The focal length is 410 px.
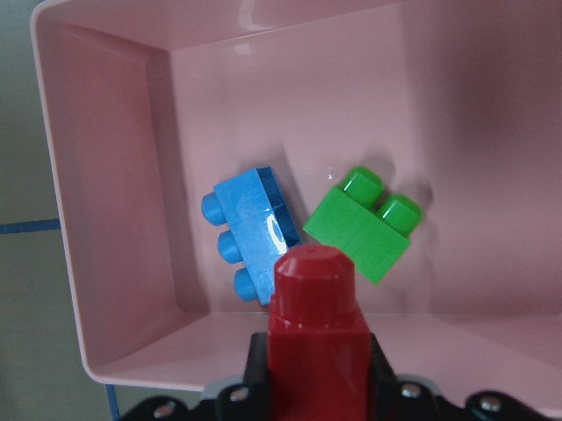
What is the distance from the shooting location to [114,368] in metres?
0.274

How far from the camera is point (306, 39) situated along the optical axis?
29.8 centimetres

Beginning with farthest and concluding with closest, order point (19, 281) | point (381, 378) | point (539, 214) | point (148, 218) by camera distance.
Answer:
point (19, 281), point (148, 218), point (539, 214), point (381, 378)

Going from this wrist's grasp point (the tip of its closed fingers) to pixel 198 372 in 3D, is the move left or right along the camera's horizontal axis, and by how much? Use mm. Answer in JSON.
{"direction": "left", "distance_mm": 66}

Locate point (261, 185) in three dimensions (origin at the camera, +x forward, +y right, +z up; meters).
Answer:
(0.292, -0.015, 0.018)

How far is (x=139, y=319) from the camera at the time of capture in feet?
1.035

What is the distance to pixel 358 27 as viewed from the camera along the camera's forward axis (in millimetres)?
287

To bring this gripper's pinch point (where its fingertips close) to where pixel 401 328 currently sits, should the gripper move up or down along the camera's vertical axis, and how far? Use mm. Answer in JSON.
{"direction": "down", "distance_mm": 26}

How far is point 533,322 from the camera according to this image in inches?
10.75

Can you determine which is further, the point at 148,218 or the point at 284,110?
the point at 148,218

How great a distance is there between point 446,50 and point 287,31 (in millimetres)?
113

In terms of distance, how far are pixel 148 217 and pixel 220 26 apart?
0.158 m

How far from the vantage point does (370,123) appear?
294 mm

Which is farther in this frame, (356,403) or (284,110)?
(284,110)

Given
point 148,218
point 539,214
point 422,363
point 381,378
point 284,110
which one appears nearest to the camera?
point 381,378

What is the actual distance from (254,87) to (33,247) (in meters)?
0.278

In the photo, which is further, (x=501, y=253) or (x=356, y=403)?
(x=501, y=253)

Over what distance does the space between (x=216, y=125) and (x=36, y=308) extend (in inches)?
10.83

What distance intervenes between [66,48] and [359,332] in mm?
263

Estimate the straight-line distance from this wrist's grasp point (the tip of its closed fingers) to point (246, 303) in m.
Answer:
0.187

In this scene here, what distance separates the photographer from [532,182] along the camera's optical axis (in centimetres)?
26.9

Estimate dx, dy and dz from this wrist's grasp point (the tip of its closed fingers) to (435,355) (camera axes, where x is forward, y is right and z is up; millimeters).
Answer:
(89, 81, -31)

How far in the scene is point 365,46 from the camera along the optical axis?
0.943 feet

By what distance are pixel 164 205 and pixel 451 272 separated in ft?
0.771

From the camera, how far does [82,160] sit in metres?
0.276

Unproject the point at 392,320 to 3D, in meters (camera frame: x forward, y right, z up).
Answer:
(0.301, 0.081, -0.081)

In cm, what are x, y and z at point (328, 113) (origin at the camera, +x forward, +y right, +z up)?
(30.1, 3.4, 7.2)
